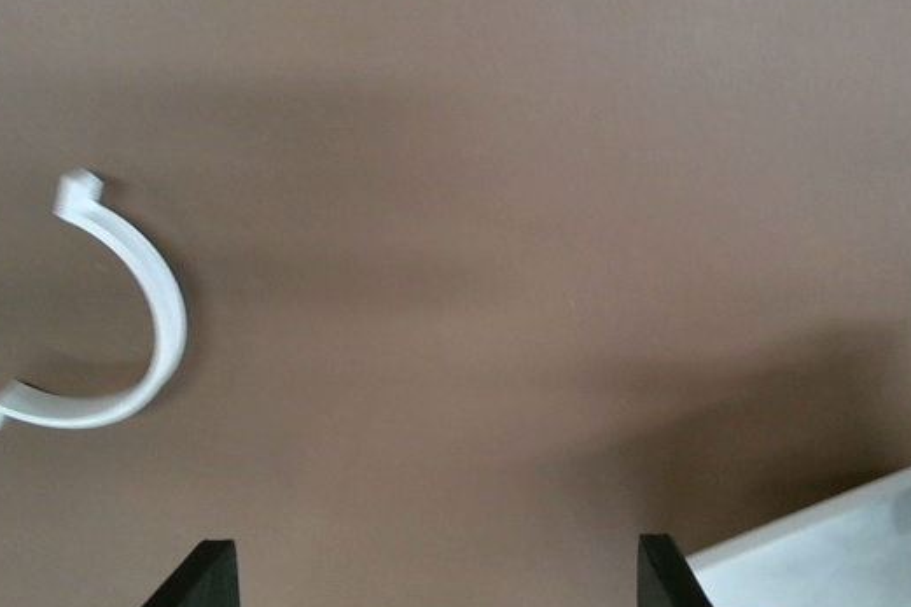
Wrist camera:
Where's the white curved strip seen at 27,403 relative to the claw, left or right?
Looks like left.

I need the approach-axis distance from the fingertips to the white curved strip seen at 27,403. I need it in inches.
Something like 11.5 in.

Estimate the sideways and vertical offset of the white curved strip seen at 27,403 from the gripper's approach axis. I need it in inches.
Shift 11.9 in to the left and 1.4 in down.

